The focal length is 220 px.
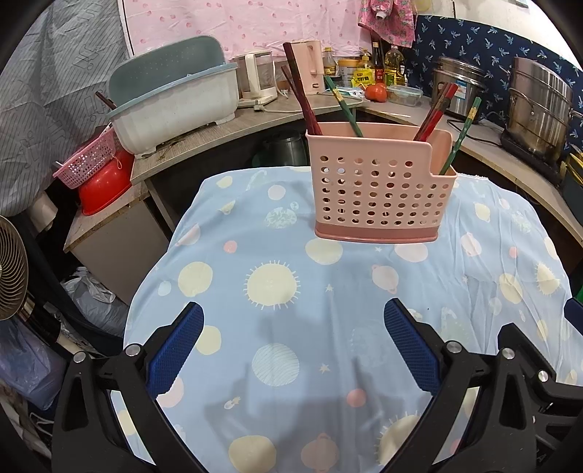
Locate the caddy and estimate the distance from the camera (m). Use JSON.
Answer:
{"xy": [379, 189], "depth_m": 0.239}

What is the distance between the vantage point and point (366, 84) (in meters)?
0.815

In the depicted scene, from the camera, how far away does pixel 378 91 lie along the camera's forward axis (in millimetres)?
727

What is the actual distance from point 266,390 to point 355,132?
30.6 centimetres

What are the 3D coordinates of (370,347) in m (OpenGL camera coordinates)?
(0.080, -0.113, -0.198)

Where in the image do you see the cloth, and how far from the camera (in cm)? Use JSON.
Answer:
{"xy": [292, 364], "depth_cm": 19.8}

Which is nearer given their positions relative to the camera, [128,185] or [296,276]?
[296,276]

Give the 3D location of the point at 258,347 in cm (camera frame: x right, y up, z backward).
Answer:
(-3.6, -11.7, -21.3)

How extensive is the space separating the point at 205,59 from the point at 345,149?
2.356ft

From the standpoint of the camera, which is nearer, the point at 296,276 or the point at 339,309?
the point at 339,309

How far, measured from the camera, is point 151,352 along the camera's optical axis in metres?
0.064

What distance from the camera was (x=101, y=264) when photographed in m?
0.530

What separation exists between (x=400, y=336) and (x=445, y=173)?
245 mm

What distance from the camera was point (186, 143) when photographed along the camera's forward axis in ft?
1.722

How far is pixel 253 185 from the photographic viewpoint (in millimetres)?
401

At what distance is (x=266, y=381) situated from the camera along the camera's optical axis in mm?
187

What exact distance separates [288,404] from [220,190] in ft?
1.207

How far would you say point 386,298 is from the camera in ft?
0.766

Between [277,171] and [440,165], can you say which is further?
[277,171]
